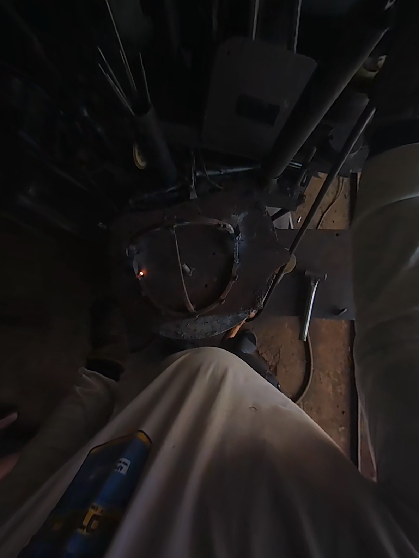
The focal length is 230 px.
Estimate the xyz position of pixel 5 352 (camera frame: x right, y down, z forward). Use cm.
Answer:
(-108.8, 39.4, 120.4)

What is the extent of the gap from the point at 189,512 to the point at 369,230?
1.004ft

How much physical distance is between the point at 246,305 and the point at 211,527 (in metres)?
0.375

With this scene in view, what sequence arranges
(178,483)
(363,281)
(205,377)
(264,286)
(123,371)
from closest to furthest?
(178,483) < (363,281) < (205,377) < (123,371) < (264,286)

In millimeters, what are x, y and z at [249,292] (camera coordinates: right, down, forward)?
(90, 30, 512)

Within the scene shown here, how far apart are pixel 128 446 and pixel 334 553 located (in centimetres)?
17.8

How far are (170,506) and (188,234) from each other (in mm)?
449

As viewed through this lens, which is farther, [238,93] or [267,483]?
[238,93]

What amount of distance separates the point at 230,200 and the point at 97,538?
56.2 centimetres

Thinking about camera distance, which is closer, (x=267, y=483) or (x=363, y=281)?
(x=267, y=483)

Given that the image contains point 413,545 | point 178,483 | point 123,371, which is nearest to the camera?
point 413,545

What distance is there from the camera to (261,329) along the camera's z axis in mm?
1299

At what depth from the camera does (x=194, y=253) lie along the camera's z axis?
0.534 m

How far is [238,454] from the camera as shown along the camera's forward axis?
0.705ft

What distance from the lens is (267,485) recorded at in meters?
0.182

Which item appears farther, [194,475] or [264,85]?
[264,85]

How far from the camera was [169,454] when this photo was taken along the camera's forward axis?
8.40 inches

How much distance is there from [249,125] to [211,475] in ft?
2.036

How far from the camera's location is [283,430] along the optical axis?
0.250 meters

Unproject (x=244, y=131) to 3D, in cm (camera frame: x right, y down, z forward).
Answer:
(8.3, -34.4, 52.6)

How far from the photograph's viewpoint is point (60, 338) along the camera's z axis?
1.541 metres

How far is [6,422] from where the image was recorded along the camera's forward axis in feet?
3.877

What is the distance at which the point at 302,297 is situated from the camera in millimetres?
792
